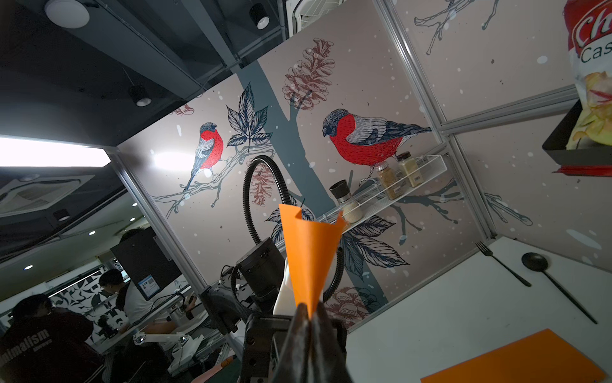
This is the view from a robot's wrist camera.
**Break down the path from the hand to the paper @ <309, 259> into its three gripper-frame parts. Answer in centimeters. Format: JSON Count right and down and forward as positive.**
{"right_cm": 0.1, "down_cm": -2.7, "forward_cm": 0.2}

